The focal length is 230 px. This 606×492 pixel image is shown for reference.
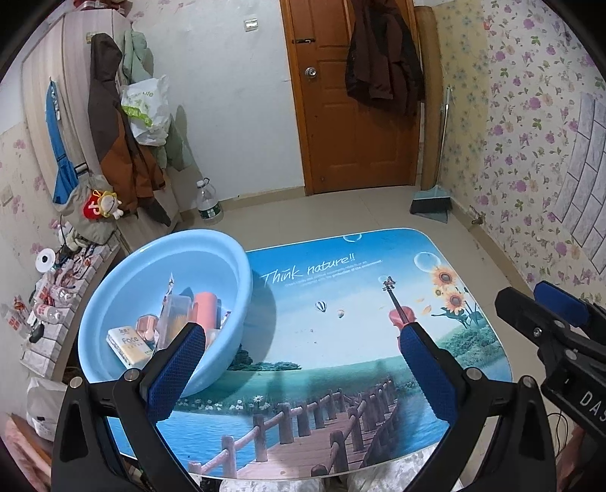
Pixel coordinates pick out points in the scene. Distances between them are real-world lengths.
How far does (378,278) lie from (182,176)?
1616 mm

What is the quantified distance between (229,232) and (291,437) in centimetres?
142.1

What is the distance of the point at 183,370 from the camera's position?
0.08 m

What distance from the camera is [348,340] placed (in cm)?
26.7

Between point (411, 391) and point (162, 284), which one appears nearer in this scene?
point (411, 391)

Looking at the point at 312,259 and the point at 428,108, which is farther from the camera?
the point at 428,108

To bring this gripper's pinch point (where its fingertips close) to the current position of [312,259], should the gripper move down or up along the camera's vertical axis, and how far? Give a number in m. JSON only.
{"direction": "up", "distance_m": 0.031}

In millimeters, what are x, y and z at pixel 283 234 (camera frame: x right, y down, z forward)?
(-109, -134, 1384)

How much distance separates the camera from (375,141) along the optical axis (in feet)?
4.75

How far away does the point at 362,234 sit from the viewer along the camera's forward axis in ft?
1.38

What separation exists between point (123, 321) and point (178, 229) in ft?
4.94

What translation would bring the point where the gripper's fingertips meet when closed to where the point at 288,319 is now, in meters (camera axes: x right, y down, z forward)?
(-0.017, 0.047, 0.170)

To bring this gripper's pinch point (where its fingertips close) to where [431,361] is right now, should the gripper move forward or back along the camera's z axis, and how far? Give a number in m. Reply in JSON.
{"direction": "back", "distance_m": 0.054}

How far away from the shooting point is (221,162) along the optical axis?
57.28 inches

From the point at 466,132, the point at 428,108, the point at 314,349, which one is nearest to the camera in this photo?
the point at 314,349

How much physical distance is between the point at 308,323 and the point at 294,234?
111.0cm

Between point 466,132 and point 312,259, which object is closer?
point 312,259

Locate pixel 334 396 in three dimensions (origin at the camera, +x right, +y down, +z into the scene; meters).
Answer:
(0.034, 0.148, 0.215)

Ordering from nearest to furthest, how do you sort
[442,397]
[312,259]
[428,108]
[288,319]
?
[442,397], [288,319], [312,259], [428,108]

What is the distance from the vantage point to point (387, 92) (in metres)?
1.03

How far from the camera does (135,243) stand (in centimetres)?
103.5

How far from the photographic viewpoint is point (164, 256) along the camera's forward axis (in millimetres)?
318

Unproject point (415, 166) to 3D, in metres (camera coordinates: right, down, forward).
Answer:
(0.891, -0.718, 1.587)

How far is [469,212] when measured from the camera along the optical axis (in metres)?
1.18

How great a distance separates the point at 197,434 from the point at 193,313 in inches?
6.20

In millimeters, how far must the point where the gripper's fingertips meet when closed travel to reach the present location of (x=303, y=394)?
145

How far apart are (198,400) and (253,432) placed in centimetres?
7.8
